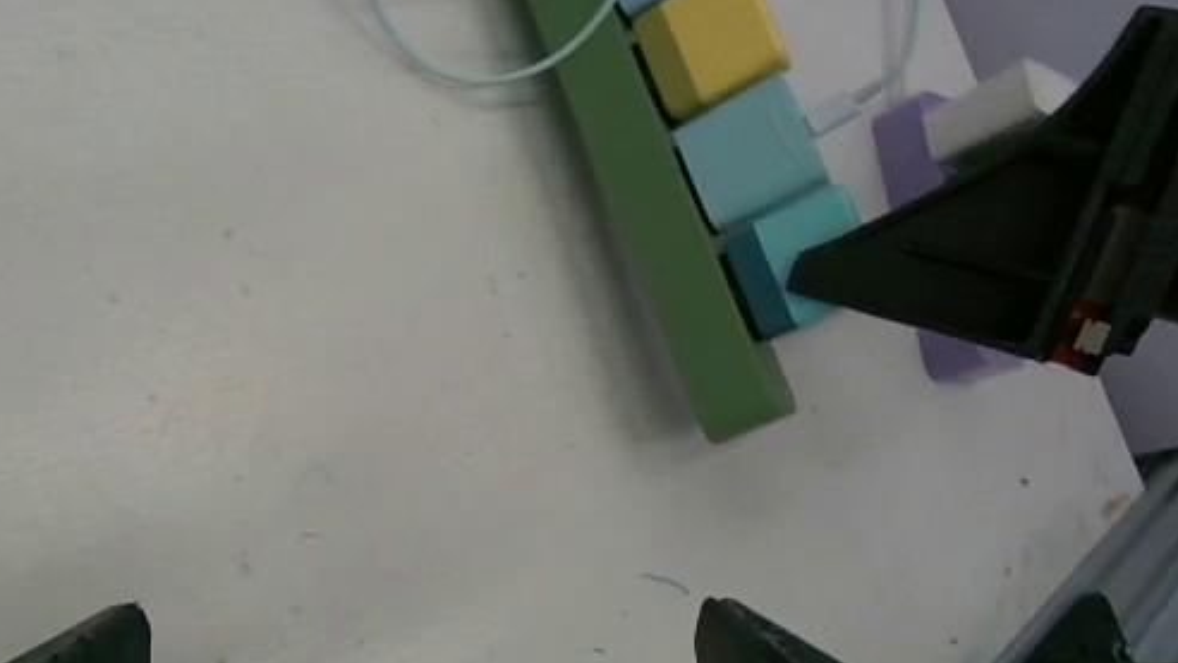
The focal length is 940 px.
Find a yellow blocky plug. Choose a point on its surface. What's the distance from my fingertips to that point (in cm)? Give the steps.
Where the fingertips would meet: pixel (423, 614), depth ≈ 14.8 cm
Yellow blocky plug: pixel (712, 44), depth ≈ 32.6 cm
Forward = object depth − fingertip depth = 32.6 − 14.8 = 17.8 cm
Right of the fingertips ≈ 9.2 cm
Down from the fingertips ≈ -17.1 cm
Total distance = √(forward² + right² + down²) = √(17.8² + 9.2² + (-17.1)²) = 26.3 cm
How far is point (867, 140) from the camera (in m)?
0.523
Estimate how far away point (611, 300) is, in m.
0.383
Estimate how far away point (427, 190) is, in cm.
34.2
